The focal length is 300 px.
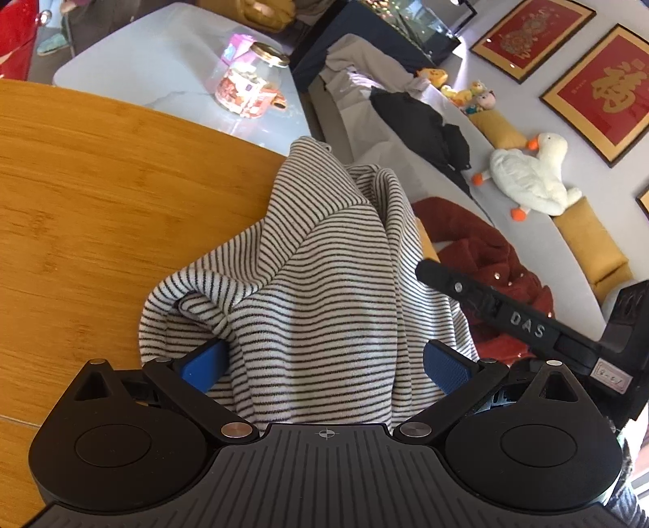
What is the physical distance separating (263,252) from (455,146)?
1301mm

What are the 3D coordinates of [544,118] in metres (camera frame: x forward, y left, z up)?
(1.342, -1.352, 0.929)

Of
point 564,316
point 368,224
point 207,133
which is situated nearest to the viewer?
point 368,224

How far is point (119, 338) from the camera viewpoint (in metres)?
0.122

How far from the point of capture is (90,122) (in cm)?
16.9

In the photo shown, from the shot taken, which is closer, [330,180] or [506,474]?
[506,474]

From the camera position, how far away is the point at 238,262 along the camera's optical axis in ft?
0.541

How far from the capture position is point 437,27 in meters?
1.853

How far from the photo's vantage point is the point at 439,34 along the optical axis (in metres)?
1.906

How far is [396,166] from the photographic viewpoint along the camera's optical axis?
43.19 inches

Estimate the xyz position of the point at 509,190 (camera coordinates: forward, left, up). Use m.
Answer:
(1.244, -0.892, 0.380)

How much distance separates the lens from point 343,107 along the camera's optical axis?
4.775ft

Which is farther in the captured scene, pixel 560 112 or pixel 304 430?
pixel 560 112

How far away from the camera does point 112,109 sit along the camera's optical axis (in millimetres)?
191

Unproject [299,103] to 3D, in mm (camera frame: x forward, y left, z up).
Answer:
(785, 76, 475)

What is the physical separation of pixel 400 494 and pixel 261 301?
0.385ft

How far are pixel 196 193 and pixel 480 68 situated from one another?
2524mm

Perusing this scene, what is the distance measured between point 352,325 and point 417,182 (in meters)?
0.958

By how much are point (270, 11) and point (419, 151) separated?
154.4 centimetres

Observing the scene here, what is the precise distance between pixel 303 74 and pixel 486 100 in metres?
1.356

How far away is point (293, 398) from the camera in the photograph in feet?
0.445

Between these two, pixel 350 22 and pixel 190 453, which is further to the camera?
pixel 350 22

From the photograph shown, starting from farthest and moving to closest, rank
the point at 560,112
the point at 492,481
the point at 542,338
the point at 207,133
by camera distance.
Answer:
the point at 560,112, the point at 207,133, the point at 542,338, the point at 492,481
